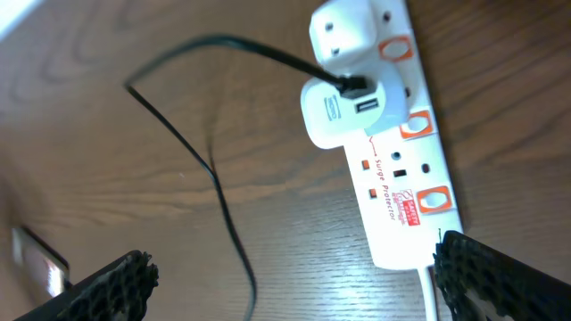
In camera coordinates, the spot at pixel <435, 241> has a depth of 20.2 centimeters.
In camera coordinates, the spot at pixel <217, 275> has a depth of 33.4 centimeters.
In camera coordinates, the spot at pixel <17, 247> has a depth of 53.4 centimeters.
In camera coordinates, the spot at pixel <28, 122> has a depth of 48.3 centimeters.
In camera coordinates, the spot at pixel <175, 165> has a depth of 34.2 centimeters.
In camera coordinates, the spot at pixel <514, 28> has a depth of 19.0 centimeters.
